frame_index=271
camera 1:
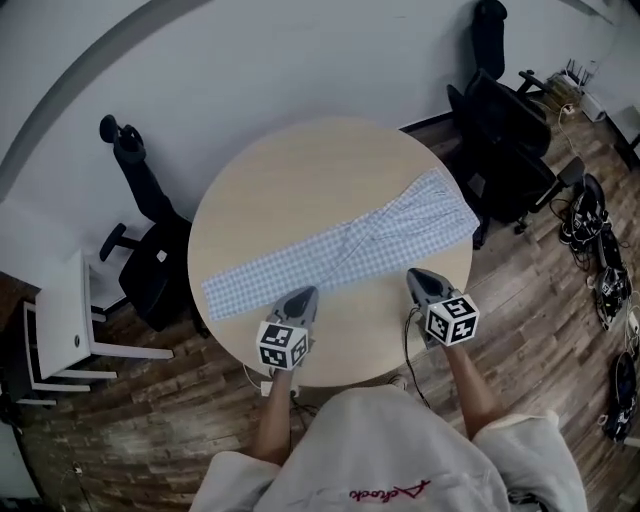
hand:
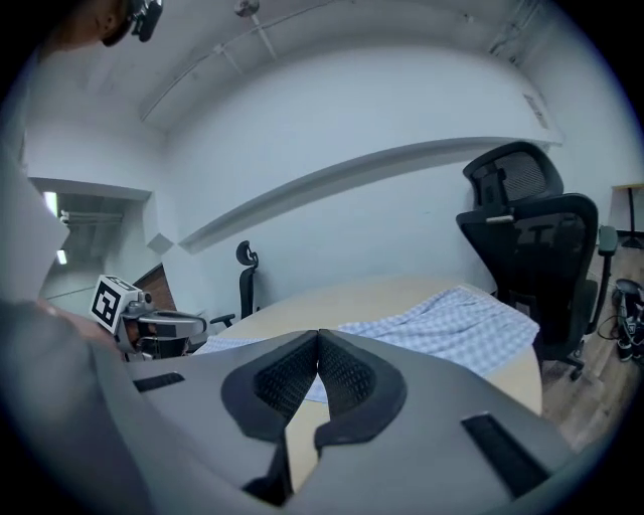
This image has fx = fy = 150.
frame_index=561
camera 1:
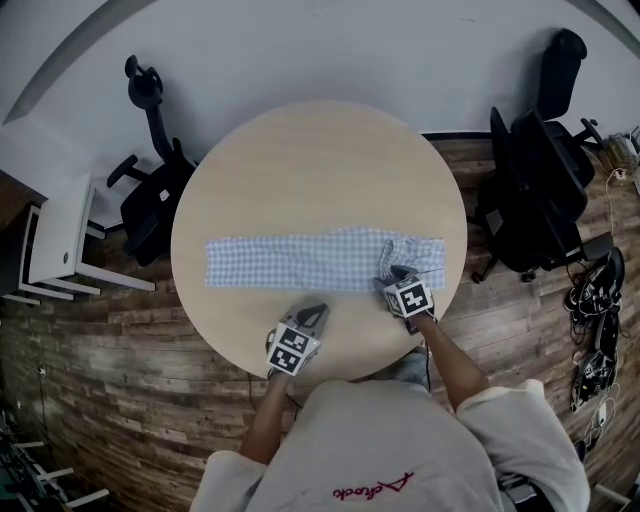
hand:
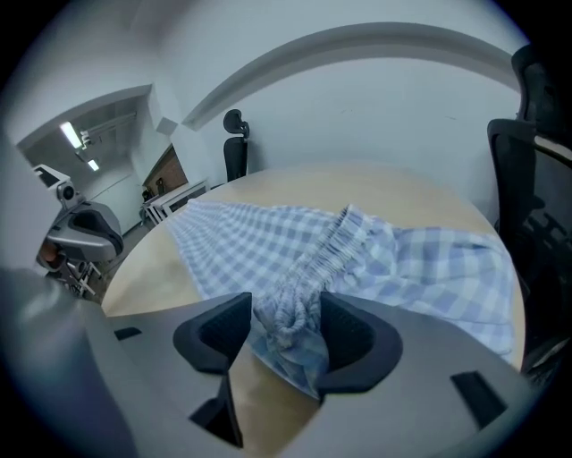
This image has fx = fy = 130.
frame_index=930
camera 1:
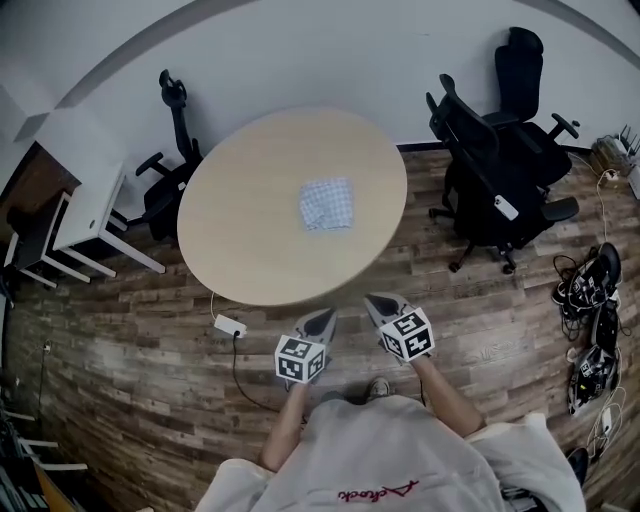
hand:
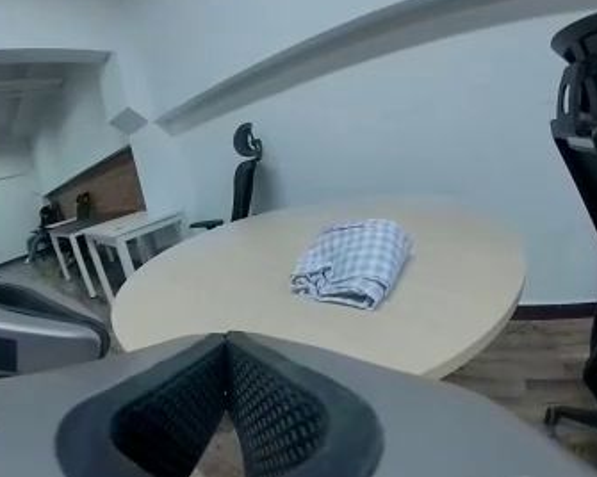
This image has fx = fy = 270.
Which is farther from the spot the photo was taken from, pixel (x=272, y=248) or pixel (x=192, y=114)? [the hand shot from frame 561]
pixel (x=192, y=114)
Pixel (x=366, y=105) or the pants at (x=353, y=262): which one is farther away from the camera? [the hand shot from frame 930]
pixel (x=366, y=105)
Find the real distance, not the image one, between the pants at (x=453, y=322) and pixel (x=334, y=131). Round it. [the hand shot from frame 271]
~125 cm
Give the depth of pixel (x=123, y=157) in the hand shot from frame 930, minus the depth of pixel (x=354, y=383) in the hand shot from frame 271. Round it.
233 cm
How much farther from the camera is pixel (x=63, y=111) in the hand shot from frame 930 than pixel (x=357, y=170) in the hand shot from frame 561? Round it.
226 cm
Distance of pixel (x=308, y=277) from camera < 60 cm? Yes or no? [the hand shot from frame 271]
no
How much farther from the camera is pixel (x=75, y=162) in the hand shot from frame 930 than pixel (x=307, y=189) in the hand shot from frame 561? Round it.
253 cm
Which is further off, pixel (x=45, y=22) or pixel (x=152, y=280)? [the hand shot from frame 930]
pixel (x=45, y=22)
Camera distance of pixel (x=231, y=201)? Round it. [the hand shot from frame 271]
~111 cm
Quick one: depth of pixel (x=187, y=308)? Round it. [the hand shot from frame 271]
~133 cm
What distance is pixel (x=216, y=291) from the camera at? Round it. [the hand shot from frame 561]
~14 cm
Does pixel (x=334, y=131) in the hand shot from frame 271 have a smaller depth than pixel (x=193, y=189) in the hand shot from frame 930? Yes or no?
yes
